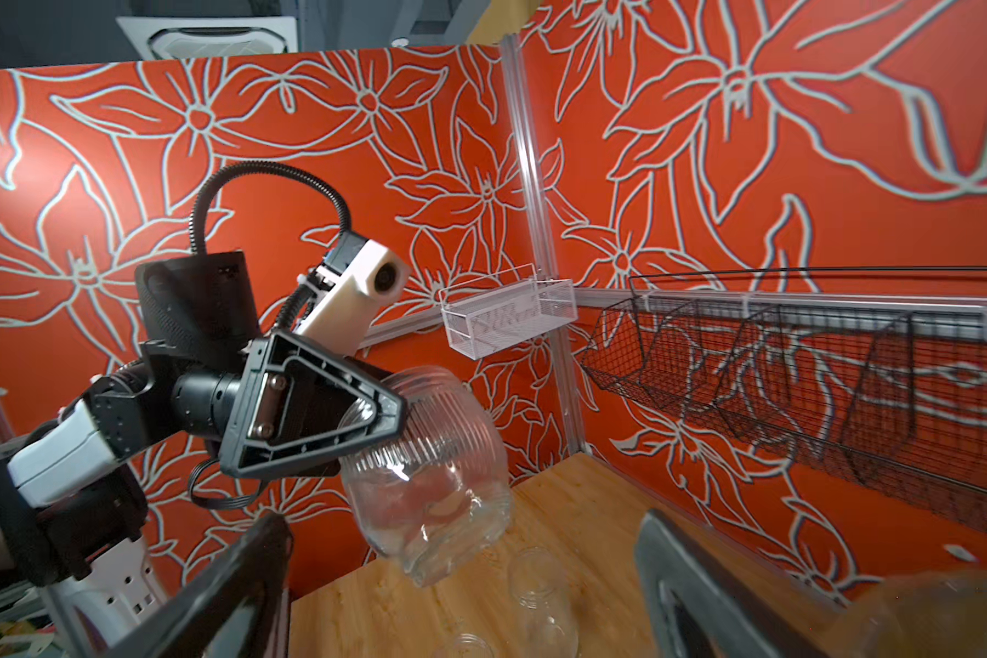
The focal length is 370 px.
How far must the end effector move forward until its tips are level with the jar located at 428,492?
53 mm
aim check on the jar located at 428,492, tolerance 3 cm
No
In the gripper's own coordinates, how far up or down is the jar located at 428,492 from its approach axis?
49 mm down
